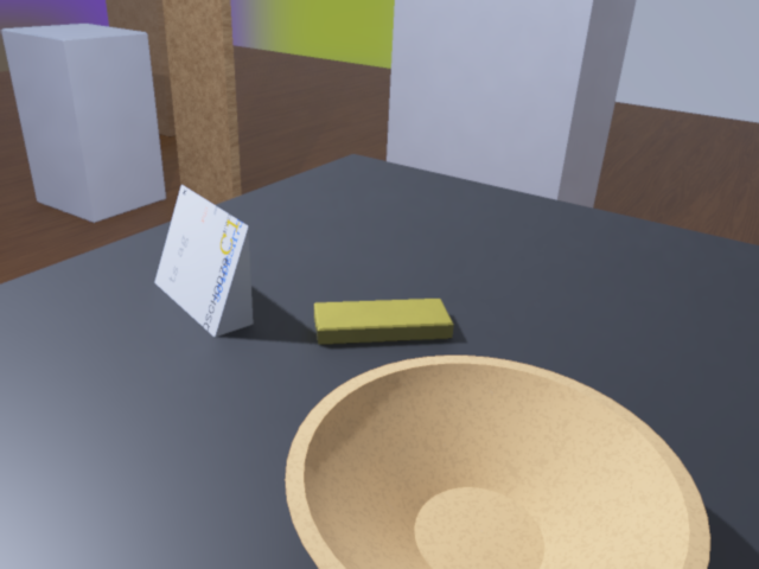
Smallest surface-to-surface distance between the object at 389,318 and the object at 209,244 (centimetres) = 3
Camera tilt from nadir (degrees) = 63
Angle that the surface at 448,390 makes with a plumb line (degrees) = 48
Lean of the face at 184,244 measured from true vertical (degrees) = 22
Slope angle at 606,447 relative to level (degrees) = 41
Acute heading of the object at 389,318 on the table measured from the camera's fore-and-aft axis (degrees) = 80
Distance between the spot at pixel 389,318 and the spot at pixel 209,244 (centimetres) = 9
